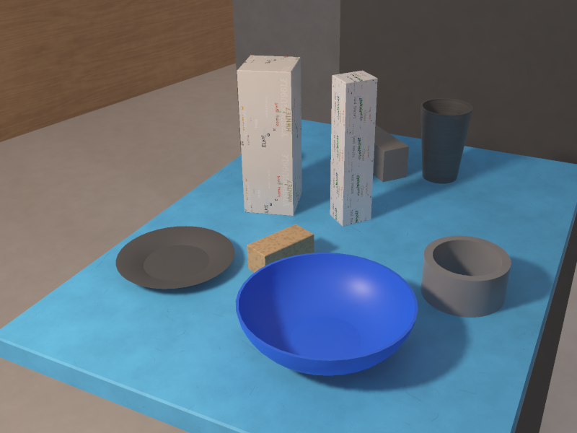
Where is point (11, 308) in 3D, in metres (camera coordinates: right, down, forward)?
(-0.927, 0.308, 2.285)

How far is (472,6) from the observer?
4.280 ft

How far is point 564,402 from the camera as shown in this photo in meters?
1.863

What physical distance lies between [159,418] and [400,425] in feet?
0.752

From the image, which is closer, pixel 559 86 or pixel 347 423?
pixel 347 423

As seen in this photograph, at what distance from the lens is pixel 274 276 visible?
75.4 centimetres

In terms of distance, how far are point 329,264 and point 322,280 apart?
20 mm

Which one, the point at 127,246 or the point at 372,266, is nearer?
the point at 372,266

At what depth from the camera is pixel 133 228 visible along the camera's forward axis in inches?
108.21

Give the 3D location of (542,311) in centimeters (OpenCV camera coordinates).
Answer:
(28.0, 10.5, 75.4)

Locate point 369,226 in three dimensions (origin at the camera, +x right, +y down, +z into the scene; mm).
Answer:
(110, 13, 927)

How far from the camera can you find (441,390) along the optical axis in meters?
0.648

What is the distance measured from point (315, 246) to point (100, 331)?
29.2cm

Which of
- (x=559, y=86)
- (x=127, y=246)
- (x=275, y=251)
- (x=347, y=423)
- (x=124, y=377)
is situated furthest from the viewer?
(x=559, y=86)

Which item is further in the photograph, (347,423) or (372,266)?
(372,266)

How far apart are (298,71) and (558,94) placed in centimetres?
64.3

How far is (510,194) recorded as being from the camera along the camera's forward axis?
100.3cm

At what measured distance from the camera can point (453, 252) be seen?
0.806m

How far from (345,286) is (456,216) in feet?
0.860

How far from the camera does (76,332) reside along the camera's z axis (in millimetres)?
735

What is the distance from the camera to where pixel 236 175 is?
1.075 meters

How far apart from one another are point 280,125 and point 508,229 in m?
0.335

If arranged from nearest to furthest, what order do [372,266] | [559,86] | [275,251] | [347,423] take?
1. [347,423]
2. [372,266]
3. [275,251]
4. [559,86]
